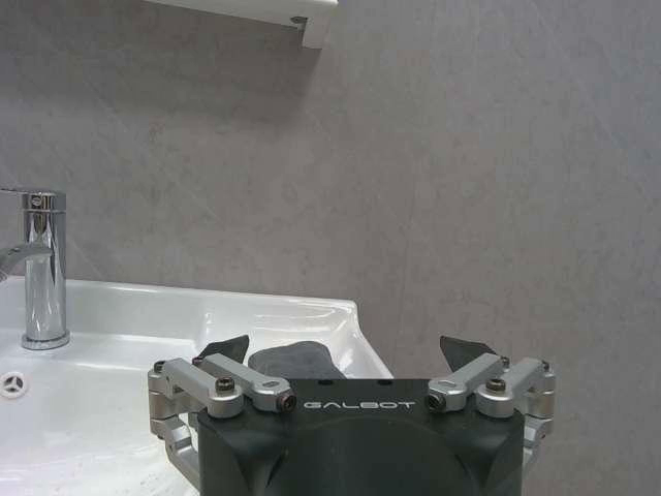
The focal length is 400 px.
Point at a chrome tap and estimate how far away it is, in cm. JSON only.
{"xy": [42, 248], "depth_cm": 46.2}
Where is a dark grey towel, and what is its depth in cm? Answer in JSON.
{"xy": [304, 359], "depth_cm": 43.1}
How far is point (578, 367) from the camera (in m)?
0.690
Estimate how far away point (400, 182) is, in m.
0.613
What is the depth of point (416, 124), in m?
0.607
